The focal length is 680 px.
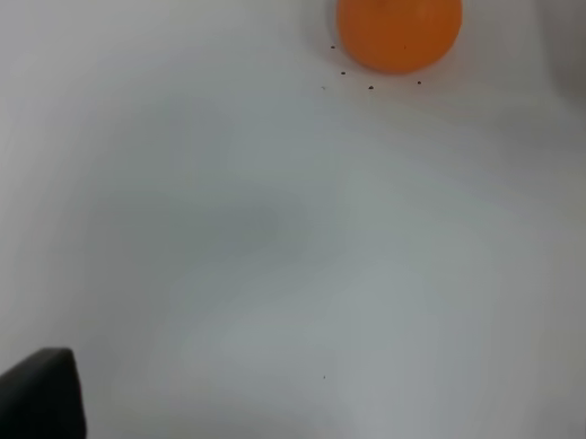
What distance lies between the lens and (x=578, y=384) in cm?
33.5

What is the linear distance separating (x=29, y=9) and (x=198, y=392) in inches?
13.51

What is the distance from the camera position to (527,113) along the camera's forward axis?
1.437 ft

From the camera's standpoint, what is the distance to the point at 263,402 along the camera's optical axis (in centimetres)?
34.3

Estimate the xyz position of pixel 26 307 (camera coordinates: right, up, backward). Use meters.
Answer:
(-0.146, -0.048, -0.385)

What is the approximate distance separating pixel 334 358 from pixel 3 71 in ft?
1.05

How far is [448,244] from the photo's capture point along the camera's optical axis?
0.39m

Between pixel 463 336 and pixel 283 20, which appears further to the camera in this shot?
pixel 283 20

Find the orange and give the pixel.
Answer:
(399,11)

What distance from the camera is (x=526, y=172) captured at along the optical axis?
411 mm

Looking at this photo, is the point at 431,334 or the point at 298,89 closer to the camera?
the point at 431,334

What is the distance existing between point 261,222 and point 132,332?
95mm

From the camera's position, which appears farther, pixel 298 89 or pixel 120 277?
pixel 298 89

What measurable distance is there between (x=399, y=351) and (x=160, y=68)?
26.4cm

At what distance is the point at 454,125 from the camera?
436 millimetres

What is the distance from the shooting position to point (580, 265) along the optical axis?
1.220 ft

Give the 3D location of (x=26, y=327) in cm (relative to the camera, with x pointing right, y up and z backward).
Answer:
(-14.3, -5.8, -37.8)

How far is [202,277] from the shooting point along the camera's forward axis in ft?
1.27
